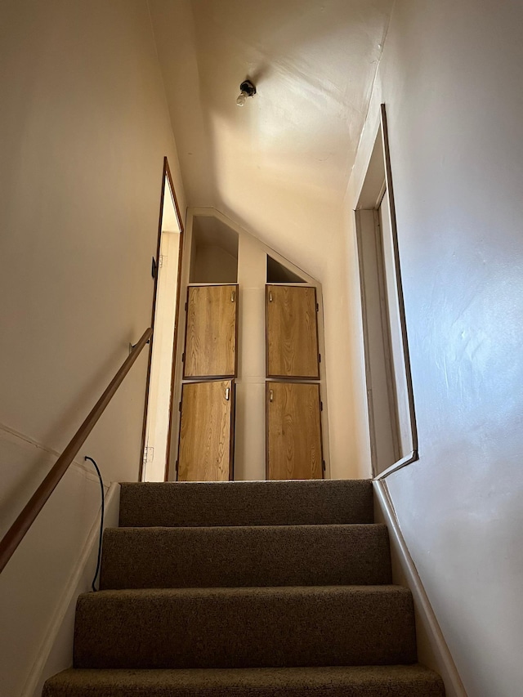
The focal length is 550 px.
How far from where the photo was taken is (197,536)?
203cm

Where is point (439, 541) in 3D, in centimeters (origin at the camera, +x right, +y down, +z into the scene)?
(53, 58, 165)

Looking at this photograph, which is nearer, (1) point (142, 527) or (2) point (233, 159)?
(1) point (142, 527)

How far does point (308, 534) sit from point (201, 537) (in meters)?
0.40

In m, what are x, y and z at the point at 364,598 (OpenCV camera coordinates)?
(0.33, 0.80, 1.75)

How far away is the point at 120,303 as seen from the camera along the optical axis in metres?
2.43

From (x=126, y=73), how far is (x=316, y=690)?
2554mm

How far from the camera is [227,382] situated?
14.0 feet

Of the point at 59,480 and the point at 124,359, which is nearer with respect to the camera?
the point at 59,480

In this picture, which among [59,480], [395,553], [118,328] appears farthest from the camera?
[118,328]

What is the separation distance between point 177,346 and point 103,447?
7.26 ft

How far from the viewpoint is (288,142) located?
351 cm

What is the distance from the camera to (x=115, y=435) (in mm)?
2379

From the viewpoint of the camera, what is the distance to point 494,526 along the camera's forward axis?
1.28 m

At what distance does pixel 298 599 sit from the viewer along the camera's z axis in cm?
173

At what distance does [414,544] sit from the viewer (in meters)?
1.86

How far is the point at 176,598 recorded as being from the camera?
5.63 feet

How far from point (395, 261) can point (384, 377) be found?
85 cm

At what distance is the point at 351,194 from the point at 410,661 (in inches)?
101

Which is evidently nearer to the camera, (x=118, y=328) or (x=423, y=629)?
(x=423, y=629)

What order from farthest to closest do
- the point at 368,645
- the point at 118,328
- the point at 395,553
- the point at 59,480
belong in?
the point at 118,328
the point at 395,553
the point at 368,645
the point at 59,480

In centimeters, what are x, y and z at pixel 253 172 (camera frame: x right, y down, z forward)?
(-6, -129, 402)

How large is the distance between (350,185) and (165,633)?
8.91ft
